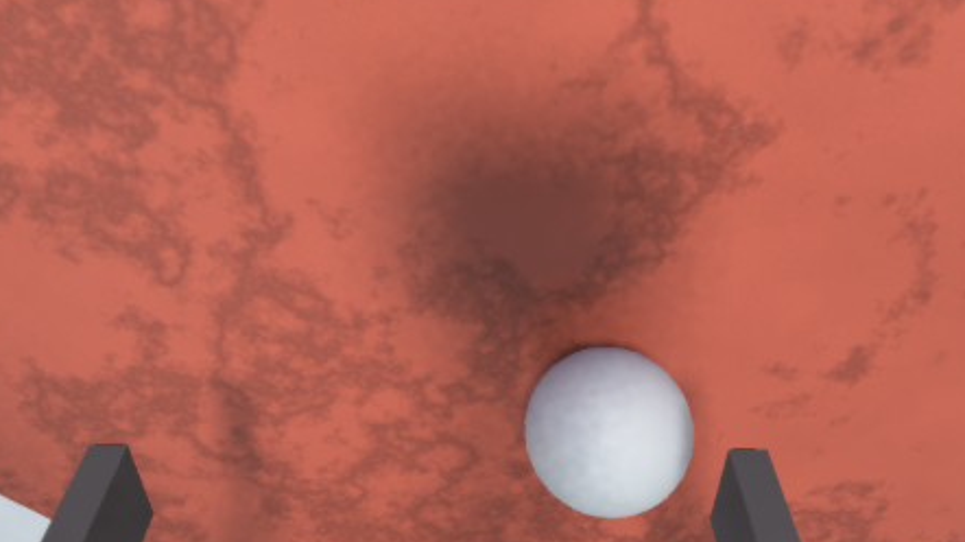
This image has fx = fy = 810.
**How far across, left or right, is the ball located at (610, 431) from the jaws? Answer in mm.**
right by 38

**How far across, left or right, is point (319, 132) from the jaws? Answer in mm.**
left by 25

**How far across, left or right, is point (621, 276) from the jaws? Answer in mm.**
right by 43

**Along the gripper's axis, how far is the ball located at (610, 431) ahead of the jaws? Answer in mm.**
25

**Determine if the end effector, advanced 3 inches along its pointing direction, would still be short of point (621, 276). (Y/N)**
N

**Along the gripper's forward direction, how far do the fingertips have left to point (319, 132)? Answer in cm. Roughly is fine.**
6

